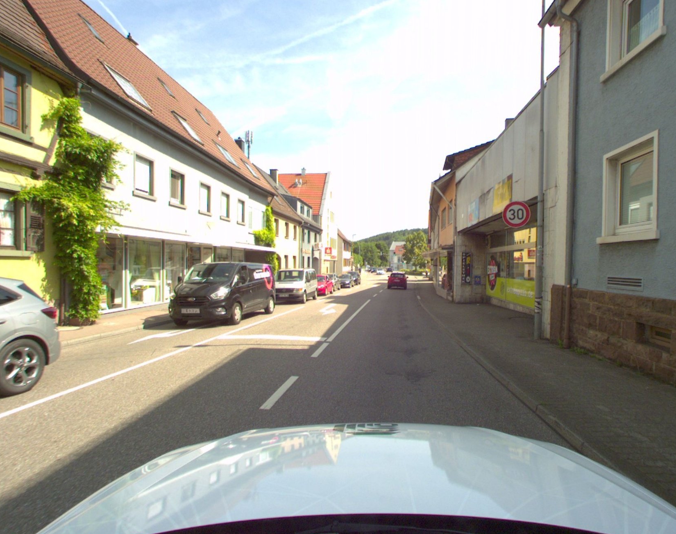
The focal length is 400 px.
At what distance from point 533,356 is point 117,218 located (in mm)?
12680

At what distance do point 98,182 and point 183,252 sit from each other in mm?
6352

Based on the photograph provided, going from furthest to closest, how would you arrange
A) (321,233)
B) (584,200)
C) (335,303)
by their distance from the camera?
(321,233), (335,303), (584,200)

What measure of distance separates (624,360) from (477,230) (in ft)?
42.5

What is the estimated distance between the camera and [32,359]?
563 centimetres

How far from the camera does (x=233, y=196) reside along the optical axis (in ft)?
75.0

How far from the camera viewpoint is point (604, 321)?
6.45 metres

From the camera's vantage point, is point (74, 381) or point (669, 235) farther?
point (74, 381)

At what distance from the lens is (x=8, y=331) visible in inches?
207

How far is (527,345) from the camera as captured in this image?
307 inches

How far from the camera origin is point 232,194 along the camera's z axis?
2196cm

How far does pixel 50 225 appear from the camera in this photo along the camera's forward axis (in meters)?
10.8

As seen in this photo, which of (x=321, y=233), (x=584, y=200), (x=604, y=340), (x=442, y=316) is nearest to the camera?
(x=604, y=340)

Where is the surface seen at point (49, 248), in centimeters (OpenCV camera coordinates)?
(-744, -46, 1080)

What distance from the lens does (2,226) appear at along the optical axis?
32.0 ft

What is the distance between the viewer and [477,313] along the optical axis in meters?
14.3

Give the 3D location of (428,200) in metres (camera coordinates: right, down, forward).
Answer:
(6.25, -4.44, 26.77)

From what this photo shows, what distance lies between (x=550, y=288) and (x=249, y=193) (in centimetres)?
1926

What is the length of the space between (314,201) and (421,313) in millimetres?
34937

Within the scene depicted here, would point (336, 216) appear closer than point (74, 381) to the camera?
No

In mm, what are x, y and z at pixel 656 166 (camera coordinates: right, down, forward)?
(4509, -1408, 5370)

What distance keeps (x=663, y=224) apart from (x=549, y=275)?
3635 millimetres

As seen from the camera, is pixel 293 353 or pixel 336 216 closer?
pixel 293 353
